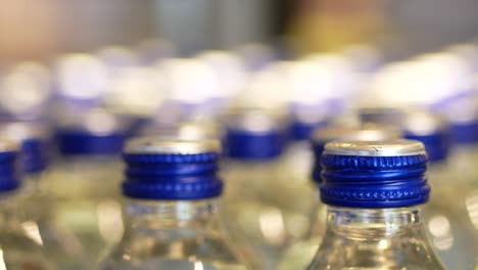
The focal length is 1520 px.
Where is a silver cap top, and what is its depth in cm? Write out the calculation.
Position in the image: (375, 148)
Endpoints: (324, 149), (424, 147)
Size in pixels = sqrt((424 - 324)**2 + (149 - 147)**2) = 100 px
Actual size ~ 2.7 cm
Depth = focal length * actual size / size in pixels = 1520 * 2.7 / 100 = 41.0 cm
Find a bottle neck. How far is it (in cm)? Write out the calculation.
Position in the image: (171, 213)
Endpoints: (126, 215), (218, 212)
Size in pixels = sqrt((218 - 126)**2 + (215 - 212)**2) = 92 px
Actual size ~ 2.7 cm
Depth = focal length * actual size / size in pixels = 1520 * 2.7 / 92 = 44.6 cm
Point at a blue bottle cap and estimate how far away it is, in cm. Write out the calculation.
Position in the image: (374, 174)
Endpoints: (322, 174), (424, 173)
Size in pixels = sqrt((424 - 322)**2 + (174 - 173)**2) = 102 px
Actual size ~ 2.7 cm
Depth = focal length * actual size / size in pixels = 1520 * 2.7 / 102 = 40.2 cm
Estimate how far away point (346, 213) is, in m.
0.417
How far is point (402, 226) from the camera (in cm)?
41.8
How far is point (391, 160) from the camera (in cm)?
39.9
